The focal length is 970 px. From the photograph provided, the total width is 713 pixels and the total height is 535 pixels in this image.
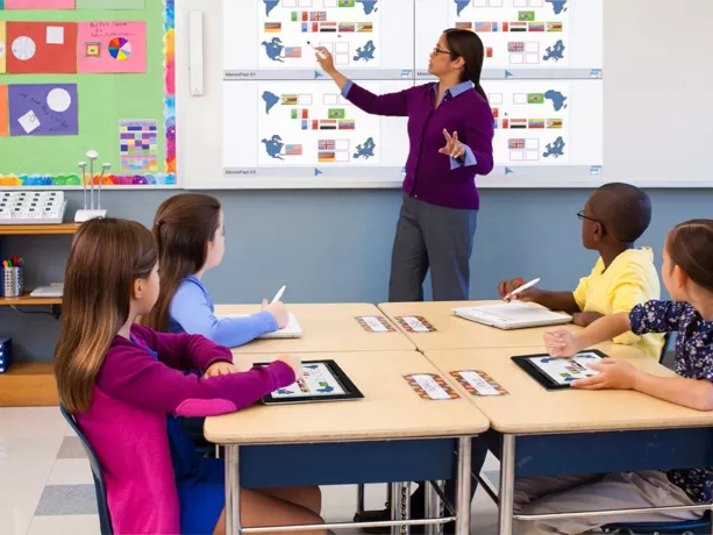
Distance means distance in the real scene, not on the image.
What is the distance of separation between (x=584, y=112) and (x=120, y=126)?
214 cm

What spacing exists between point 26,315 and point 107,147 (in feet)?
2.88

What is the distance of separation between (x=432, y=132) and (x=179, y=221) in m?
1.83

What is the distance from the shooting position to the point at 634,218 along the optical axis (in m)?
2.64

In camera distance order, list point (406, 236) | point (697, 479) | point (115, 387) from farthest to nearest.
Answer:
point (406, 236), point (697, 479), point (115, 387)

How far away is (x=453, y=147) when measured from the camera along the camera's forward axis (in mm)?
3712

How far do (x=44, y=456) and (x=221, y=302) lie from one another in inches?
49.4

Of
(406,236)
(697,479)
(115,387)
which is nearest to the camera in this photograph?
(115,387)

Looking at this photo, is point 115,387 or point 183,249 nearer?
point 115,387

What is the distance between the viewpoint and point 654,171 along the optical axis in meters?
4.62

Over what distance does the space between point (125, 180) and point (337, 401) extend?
2714mm

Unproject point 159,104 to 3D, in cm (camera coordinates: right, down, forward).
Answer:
(-89, -74, 436)

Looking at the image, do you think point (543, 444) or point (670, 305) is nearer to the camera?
point (543, 444)

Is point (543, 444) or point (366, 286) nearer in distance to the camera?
point (543, 444)

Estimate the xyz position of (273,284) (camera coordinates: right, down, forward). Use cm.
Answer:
(-39, 8, 455)

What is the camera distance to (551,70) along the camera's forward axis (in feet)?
14.8

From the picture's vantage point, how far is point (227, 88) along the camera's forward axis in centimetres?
437

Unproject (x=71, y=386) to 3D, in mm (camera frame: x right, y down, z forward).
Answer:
(-533, 223, 1808)

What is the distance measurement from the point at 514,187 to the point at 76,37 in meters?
2.11

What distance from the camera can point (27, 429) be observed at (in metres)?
3.89

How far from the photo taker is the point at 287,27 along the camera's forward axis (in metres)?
4.38

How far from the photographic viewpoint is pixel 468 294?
4.33m

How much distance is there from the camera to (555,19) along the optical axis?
4497mm
